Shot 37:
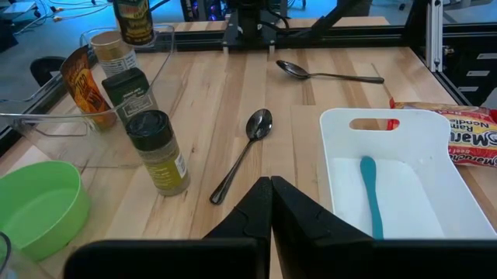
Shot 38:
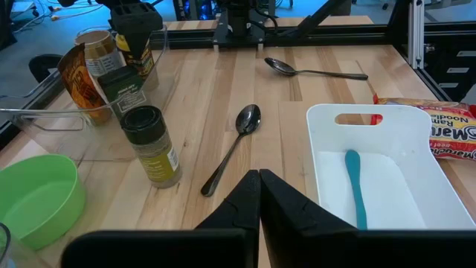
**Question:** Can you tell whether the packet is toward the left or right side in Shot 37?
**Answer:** Right.

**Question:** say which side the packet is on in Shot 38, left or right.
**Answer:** Right.

